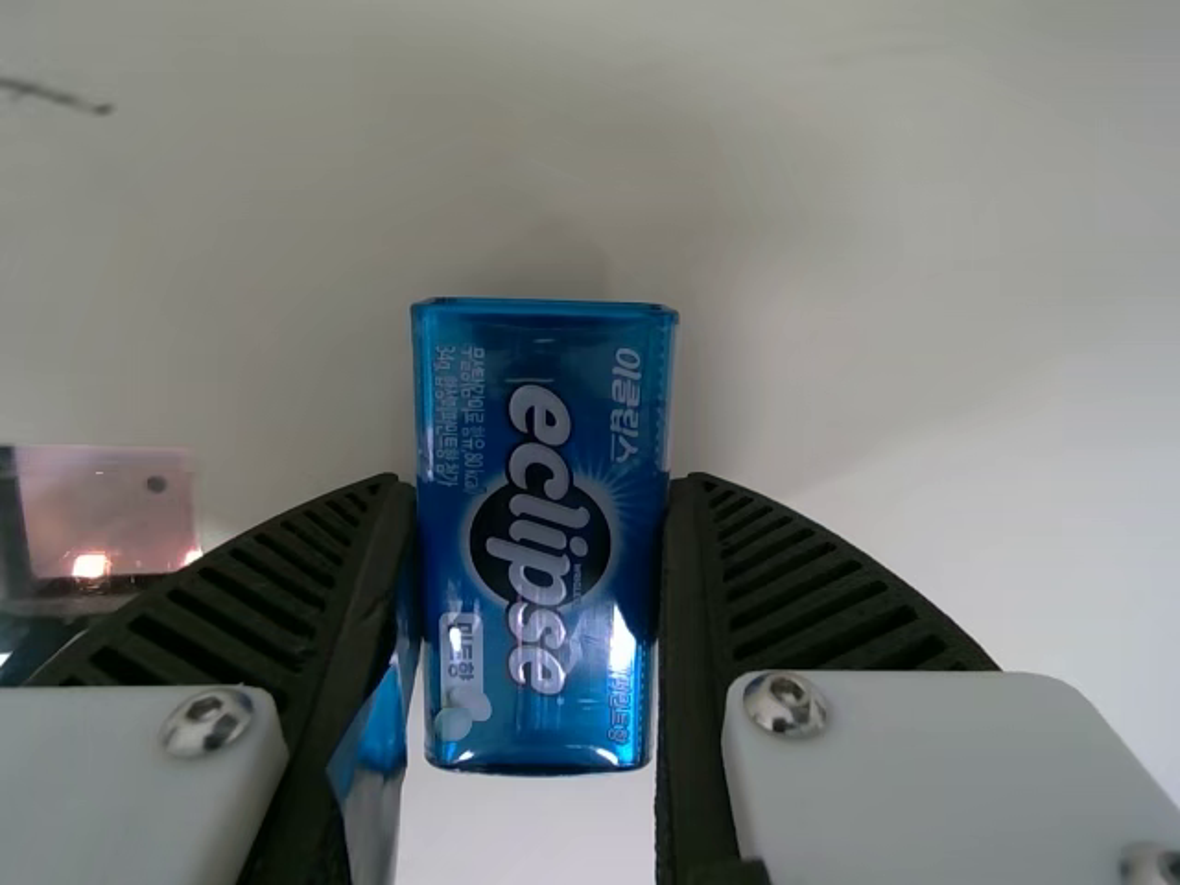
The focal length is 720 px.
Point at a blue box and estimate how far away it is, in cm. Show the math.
Position in the image: (542, 395)
Endpoints: (530, 771), (544, 301)
Apparent span = sqrt((544 - 530)^2 + (771 - 301)^2) = 470 px
Physical span: about 7.4 cm
Distance from the camera = focal length * physical span / apparent span = 720 * 7.4 / 470 = 11.3 cm
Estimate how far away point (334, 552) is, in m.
0.10
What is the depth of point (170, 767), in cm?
6.0
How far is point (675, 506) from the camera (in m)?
0.11
